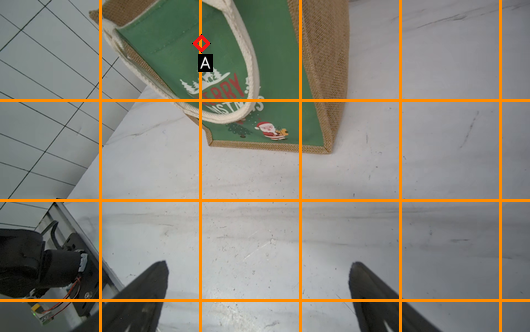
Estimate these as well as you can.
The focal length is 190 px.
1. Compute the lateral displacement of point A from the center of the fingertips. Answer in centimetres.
left: 6.1
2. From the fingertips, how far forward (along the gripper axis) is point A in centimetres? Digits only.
16.2
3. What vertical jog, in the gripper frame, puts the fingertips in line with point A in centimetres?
up: 10.8
